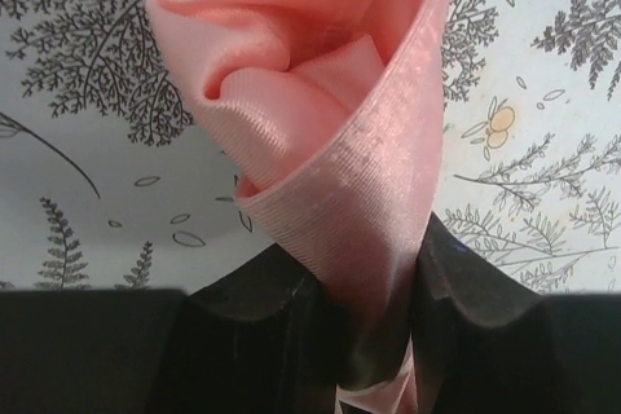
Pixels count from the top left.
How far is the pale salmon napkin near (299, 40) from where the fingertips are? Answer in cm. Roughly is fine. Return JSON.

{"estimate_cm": 7}

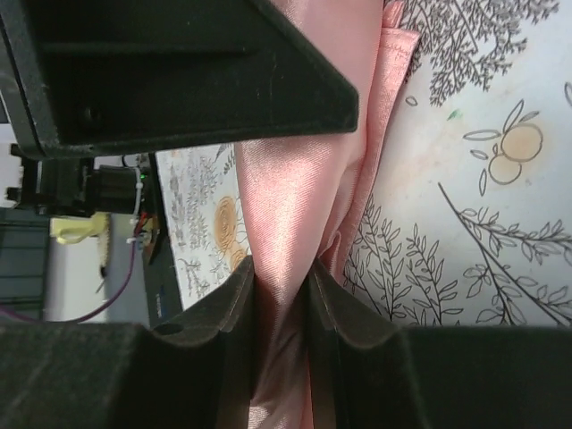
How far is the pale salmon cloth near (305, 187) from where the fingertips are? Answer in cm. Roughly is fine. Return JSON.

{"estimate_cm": 5}

